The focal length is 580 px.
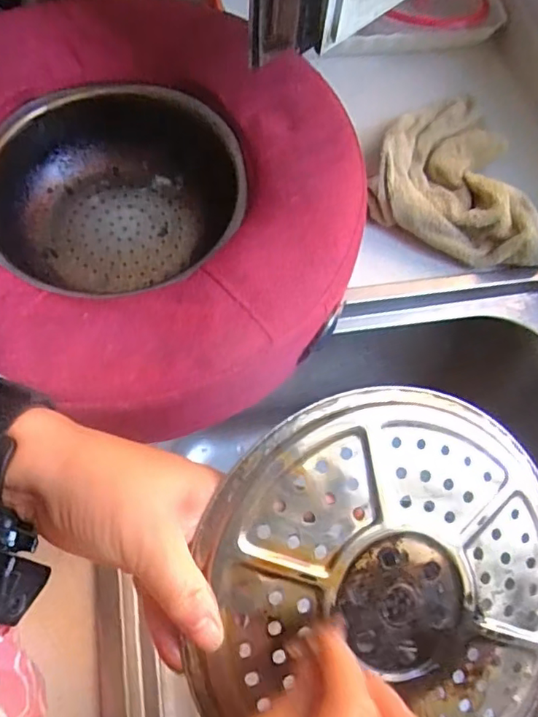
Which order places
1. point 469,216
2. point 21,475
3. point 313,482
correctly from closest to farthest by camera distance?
1. point 21,475
2. point 313,482
3. point 469,216

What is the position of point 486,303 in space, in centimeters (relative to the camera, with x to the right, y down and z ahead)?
(20.5, -5.2, 55.1)

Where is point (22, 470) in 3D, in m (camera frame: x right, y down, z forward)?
(-0.107, 0.048, 0.248)

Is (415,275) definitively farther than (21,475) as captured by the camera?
Yes

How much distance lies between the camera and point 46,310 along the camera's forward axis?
400 millimetres

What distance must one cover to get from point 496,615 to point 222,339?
226 mm

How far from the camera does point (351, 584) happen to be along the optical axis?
0.907 ft

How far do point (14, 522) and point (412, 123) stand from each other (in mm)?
561

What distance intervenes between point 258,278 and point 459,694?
27.9 cm

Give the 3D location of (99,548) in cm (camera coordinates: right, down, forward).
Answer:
(-7.3, 8.1, 24.5)

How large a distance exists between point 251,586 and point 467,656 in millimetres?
120

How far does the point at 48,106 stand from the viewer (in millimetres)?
496

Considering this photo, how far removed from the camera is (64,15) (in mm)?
529

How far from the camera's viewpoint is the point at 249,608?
0.874 ft

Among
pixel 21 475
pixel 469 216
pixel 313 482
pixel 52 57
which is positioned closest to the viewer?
pixel 21 475

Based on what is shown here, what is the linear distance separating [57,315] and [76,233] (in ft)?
0.497

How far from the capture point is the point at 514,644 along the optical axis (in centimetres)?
30.3

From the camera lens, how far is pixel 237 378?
377 millimetres

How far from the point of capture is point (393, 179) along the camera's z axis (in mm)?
576

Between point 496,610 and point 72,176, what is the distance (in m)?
0.483

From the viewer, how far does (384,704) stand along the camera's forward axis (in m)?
0.227

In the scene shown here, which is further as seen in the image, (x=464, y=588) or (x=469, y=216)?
(x=469, y=216)

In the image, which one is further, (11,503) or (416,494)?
(416,494)
